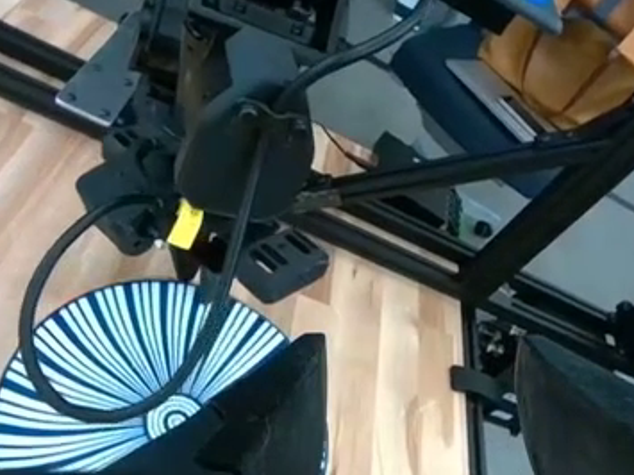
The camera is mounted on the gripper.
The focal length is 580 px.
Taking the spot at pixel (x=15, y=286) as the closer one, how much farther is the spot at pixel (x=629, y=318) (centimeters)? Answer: 25.6 centimetres
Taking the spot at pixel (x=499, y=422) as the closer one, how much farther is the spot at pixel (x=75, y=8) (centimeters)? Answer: 11.2 centimetres
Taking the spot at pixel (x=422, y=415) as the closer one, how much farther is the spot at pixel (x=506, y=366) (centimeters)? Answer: 9.0 centimetres
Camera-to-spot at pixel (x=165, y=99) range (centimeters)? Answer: 51.6 centimetres
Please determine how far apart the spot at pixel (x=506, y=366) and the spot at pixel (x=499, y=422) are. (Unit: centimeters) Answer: 7.0 centimetres
